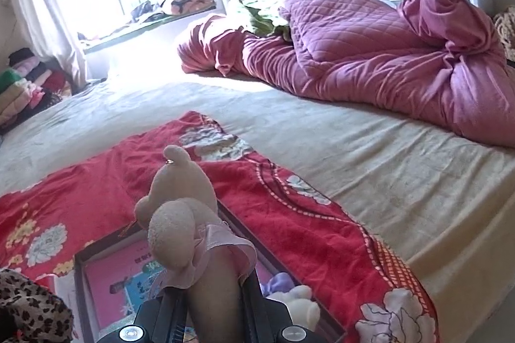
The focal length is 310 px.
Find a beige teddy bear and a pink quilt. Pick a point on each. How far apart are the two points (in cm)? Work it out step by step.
Beige teddy bear: pixel (207, 260), depth ≈ 9.6 cm
Pink quilt: pixel (428, 60), depth ≈ 50.8 cm
Difference in the image plane ≈ 57.8 cm
Depth difference = 50.8 - 9.6 = 41.2 cm
Total distance = √(difference in the image plane² + depth difference²) = √(57.8² + 41.2²) = 71.0 cm
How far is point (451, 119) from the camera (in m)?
0.430
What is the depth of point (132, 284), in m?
0.373
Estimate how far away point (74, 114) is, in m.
1.262
